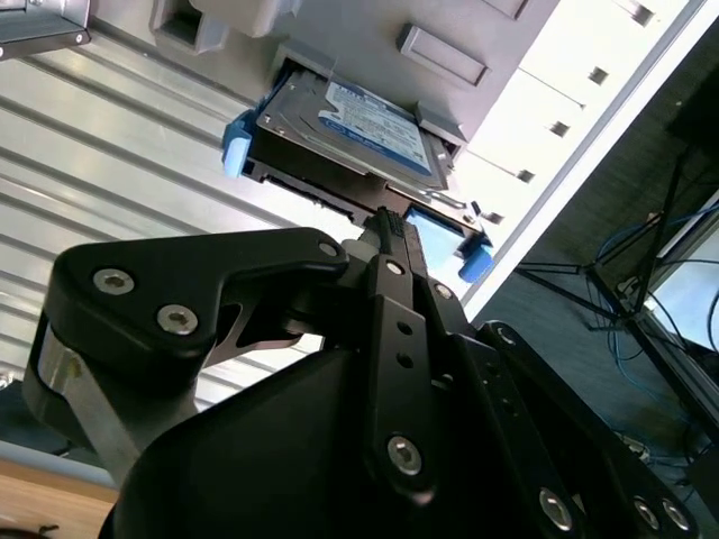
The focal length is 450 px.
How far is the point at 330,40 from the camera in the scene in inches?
10.98

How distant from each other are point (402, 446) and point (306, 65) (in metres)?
0.238

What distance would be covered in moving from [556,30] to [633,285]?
4.064 ft

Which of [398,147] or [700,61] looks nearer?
[398,147]

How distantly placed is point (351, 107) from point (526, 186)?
0.170 meters

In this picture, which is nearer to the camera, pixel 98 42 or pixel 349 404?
pixel 349 404

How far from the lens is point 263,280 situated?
9.6 cm

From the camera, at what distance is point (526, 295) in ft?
4.559

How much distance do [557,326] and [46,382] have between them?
154.6 centimetres

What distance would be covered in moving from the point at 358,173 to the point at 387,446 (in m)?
0.125

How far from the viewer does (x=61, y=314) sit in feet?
0.232

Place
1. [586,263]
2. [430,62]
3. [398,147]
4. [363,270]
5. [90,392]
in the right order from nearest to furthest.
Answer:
[90,392]
[363,270]
[398,147]
[430,62]
[586,263]

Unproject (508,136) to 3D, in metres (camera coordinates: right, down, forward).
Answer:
(0.108, -0.093, 0.317)

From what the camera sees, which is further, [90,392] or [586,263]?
[586,263]

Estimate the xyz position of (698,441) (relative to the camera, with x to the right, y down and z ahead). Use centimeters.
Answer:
(134.8, 69.5, 174.4)

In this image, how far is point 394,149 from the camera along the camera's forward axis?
0.210m

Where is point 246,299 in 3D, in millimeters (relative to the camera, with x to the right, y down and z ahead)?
(-24, 7, 96)

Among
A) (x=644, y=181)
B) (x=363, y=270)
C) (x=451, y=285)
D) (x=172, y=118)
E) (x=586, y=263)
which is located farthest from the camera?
(x=586, y=263)

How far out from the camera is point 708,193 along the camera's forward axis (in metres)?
1.181

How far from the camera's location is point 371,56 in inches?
11.12

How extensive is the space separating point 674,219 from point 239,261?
122.6 cm

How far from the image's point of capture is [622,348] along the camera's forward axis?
148.4cm

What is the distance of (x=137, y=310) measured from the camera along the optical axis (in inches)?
2.80
